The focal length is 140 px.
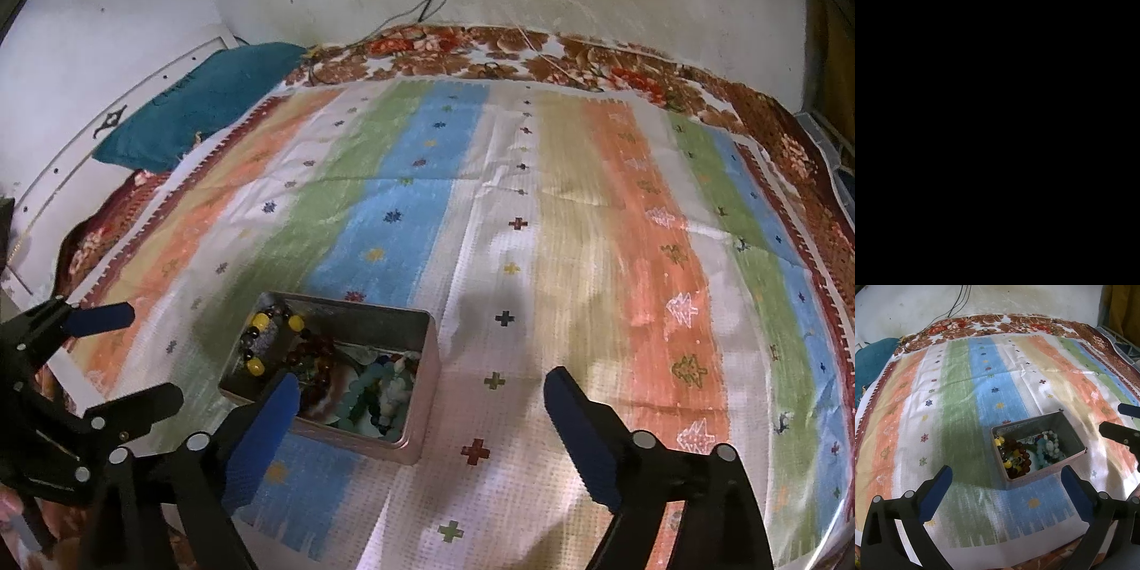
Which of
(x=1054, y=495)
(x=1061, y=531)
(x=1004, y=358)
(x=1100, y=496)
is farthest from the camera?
(x=1004, y=358)

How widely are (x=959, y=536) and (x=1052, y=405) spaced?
1.163ft

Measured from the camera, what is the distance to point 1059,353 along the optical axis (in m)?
0.53

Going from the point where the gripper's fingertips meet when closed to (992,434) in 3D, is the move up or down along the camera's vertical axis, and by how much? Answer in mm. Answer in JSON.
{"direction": "up", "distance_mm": 26}

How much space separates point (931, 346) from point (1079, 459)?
2.683 ft

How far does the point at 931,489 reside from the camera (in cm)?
7.6

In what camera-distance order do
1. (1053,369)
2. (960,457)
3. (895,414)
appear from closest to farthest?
(960,457)
(895,414)
(1053,369)

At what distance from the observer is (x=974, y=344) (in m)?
0.54

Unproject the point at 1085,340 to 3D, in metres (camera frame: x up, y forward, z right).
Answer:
(0.671, 0.700, 0.653)

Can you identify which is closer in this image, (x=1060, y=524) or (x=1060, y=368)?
(x=1060, y=524)

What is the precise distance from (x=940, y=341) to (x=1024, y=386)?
0.60 meters

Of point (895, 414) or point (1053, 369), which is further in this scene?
point (1053, 369)

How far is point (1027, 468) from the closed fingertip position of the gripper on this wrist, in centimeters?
11.1

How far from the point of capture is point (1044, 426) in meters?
0.26

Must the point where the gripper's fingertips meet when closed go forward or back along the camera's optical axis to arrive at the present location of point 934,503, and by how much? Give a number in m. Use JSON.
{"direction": "back", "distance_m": 0.054}

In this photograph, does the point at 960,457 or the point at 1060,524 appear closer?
the point at 1060,524

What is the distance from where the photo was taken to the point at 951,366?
0.44 meters

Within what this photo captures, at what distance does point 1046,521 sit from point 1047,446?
0.15 metres

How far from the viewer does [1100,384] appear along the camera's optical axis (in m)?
0.40

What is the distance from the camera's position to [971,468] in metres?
0.24

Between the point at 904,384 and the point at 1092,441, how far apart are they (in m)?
0.61

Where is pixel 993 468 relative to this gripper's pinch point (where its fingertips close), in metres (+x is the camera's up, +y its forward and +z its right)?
(-0.038, 0.109, -0.016)

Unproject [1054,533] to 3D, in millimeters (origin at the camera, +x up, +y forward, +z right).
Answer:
(-175, 155, 90)

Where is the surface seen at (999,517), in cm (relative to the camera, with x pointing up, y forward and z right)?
(-14.7, 18.3, 0.1)

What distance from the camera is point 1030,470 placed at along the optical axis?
0.770ft

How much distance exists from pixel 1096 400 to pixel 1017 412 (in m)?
0.29

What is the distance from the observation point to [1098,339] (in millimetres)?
696
